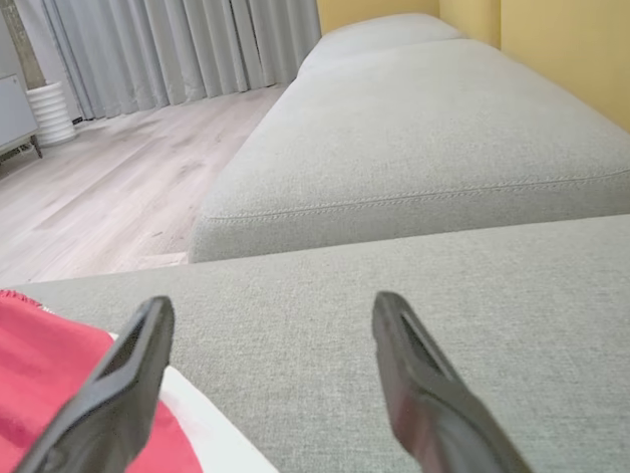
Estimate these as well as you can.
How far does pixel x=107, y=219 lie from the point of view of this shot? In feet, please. 5.5
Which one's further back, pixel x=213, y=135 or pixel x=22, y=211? pixel x=213, y=135
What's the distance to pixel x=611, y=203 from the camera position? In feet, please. 1.8
